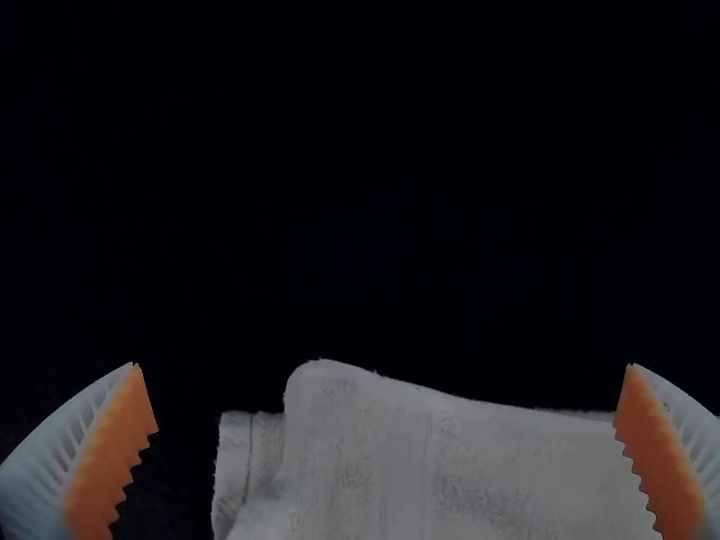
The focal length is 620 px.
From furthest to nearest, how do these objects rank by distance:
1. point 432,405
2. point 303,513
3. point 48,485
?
point 432,405 > point 303,513 > point 48,485

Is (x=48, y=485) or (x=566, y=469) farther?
(x=566, y=469)

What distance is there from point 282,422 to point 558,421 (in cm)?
12.0

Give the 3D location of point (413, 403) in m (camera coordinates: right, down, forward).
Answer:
(0.009, 0.051, 0.255)

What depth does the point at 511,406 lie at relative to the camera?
26.4 centimetres

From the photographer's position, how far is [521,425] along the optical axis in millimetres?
258

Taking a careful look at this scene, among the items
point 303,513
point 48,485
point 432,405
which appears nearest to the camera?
point 48,485

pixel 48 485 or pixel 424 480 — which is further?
pixel 424 480

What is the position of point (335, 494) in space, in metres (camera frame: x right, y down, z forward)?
(-0.022, 0.084, 0.231)

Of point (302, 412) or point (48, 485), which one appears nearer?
point (48, 485)

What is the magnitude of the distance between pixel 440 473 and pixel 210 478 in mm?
104

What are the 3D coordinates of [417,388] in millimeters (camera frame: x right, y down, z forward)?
(11, 45, 259)

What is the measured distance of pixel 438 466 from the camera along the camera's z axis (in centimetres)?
24.7

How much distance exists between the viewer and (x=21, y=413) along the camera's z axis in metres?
0.246

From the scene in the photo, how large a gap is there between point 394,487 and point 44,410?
172 mm

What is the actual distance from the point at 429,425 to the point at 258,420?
0.239ft

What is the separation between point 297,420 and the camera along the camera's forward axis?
0.246 m

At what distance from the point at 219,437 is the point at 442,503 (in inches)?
3.83

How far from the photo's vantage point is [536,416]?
26.1 centimetres

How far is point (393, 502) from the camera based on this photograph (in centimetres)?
23.4

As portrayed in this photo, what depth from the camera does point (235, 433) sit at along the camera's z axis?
24.7 cm

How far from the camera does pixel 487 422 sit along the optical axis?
10.15 inches

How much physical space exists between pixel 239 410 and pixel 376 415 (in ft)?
0.221
